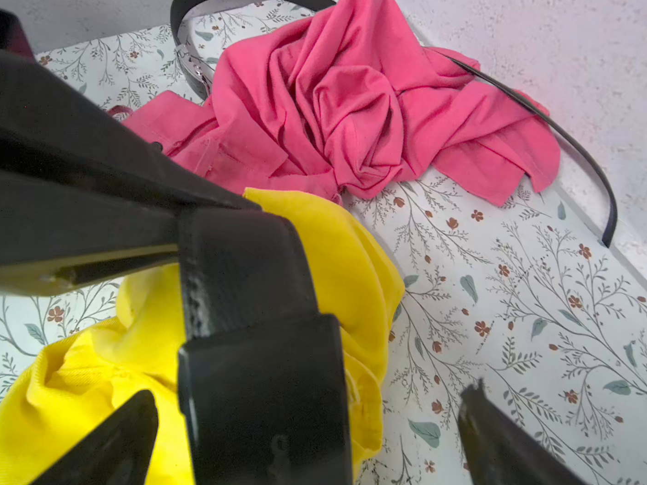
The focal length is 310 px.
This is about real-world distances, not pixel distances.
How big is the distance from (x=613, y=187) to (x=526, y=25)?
0.814 ft

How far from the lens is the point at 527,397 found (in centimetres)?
34.6

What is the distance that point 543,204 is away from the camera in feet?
1.493

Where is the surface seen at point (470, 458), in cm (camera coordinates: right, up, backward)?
(4.2, -5.9, -9.3)

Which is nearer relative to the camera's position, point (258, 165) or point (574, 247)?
point (258, 165)

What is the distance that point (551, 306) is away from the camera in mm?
393

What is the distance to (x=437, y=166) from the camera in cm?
44.8

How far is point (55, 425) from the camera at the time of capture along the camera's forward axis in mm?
168

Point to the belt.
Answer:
(254, 289)

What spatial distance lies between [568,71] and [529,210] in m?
0.186

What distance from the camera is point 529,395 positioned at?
0.347 metres

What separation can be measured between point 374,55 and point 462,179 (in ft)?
0.664

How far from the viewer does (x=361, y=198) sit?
1.322 ft

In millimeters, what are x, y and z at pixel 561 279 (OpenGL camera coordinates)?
(303, -44, -411)

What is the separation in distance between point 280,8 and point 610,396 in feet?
2.344

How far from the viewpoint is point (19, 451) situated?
0.159m

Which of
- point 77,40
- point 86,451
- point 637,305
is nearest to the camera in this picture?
point 86,451

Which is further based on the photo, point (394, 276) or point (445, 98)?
point (445, 98)
